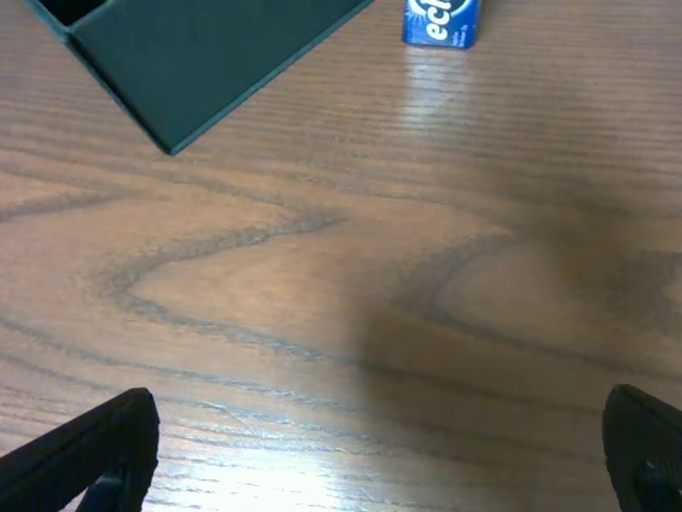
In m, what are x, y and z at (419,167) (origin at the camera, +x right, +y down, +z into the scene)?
(0.038, -0.043, 0.220)

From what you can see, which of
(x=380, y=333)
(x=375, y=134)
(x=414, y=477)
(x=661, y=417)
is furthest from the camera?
(x=375, y=134)

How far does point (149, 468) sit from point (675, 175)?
0.773ft

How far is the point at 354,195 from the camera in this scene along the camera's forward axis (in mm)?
219

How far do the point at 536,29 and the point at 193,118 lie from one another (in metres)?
0.186

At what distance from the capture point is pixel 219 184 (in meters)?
0.230

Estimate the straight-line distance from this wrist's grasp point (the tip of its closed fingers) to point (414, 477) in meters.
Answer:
0.098

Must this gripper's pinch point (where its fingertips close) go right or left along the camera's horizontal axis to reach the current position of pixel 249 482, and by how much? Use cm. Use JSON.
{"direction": "left", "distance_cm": 4.2}

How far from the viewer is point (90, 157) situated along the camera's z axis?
245 millimetres

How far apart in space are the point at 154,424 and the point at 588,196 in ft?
0.643

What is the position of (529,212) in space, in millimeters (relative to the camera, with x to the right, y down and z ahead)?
(87, -20, 205)

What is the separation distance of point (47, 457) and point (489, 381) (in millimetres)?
154

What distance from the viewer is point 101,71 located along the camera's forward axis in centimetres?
19.4

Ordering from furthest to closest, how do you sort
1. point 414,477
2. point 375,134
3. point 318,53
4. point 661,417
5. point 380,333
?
point 318,53
point 375,134
point 380,333
point 414,477
point 661,417

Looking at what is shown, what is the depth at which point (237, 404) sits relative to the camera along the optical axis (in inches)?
7.66

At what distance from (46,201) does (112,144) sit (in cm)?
4.3

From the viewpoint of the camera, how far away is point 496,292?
7.68 inches

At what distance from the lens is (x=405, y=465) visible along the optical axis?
0.178 metres

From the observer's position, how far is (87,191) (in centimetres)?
23.9

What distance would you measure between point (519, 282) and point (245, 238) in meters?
0.126

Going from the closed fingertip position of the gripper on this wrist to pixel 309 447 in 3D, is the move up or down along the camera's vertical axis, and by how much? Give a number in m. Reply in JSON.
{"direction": "down", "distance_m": 0.042}

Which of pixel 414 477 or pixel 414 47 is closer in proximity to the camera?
pixel 414 477

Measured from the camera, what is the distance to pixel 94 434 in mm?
82

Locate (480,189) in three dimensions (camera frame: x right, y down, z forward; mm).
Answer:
(66, -31, 212)

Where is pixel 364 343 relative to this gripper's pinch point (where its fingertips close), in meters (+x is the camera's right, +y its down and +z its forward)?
(0.004, 0.003, 0.101)

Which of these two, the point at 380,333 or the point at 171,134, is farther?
the point at 171,134

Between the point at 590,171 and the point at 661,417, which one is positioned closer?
the point at 661,417
